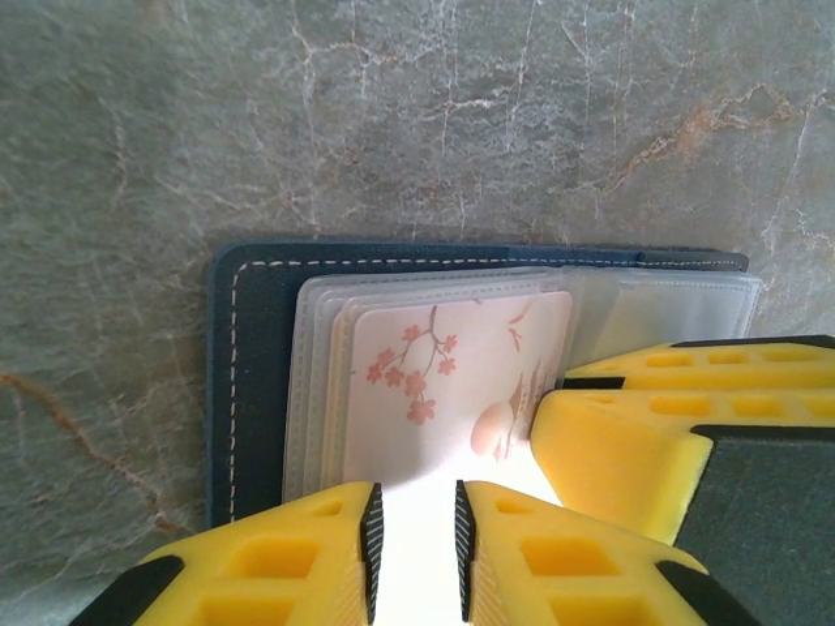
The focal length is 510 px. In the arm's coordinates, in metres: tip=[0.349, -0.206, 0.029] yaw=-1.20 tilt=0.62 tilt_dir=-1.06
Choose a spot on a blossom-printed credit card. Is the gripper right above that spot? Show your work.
Blossom-printed credit card: pixel (444, 365)
Where the gripper would land: (403, 489)
Offset right in the image ≈ 0.009 m
Offset up in the image ≈ 0.023 m
Image right, in the arm's axes = (cos(yaw), sin(yaw)) = (cos(-1.20), sin(-1.20)) = (0.362, -0.932)
Image up, in the arm's axes = (-sin(yaw), cos(yaw)) = (0.932, 0.362)
Move = offset right × image right + offset up × image up = 0.009 × (0.362, -0.932) + 0.023 × (0.932, 0.362) = (0.025, 0.000) m
Target = tip + move = (0.349, -0.206) + (0.025, 0.000) = (0.374, -0.206) m
Distance to move = √(0.025² + 0.000²) = 0.025 m
Lined up (within 0.02 m)? 0.025 ≥ 0.02, so no
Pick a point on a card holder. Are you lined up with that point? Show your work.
Card holder: pixel (248, 378)
Where the gripper would land: (403, 489)
Offset right in the image ≈ -0.024 m
Offset up in the image ≈ 0.027 m
Image right, in the arm's axes = (cos(yaw), sin(yaw)) = (cos(-1.20), sin(-1.20)) = (0.362, -0.932)
Image up, in the arm's axes = (-sin(yaw), cos(yaw)) = (0.932, 0.362)
Move = offset right × image right + offset up × image up = -0.024 × (0.362, -0.932) + 0.027 × (0.932, 0.362) = (0.016, 0.032) m
Target = tip + move = (0.349, -0.206) + (0.016, 0.032) = (0.365, -0.174) m
Distance to move = √(0.016² + 0.032²) = 0.036 m
Lined up (within 0.02 m)? 0.036 ≥ 0.02, so no
